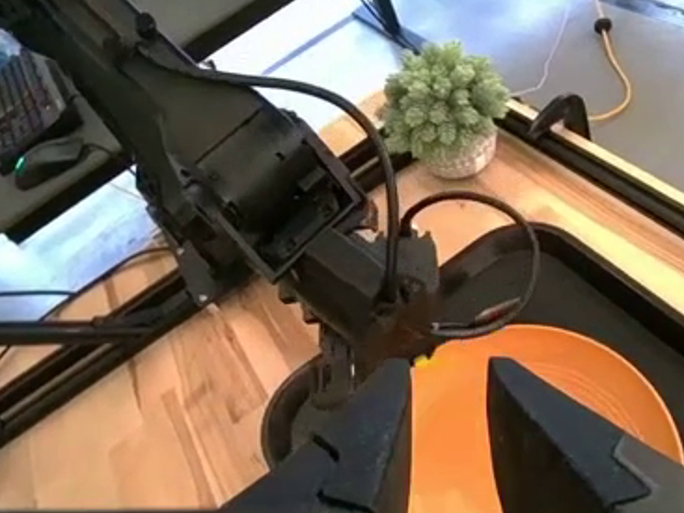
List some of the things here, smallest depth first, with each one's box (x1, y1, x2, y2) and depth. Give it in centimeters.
- green potted plant: [380, 41, 509, 179]; 64.2 cm
- black computer mouse: [13, 136, 86, 190]; 92.3 cm

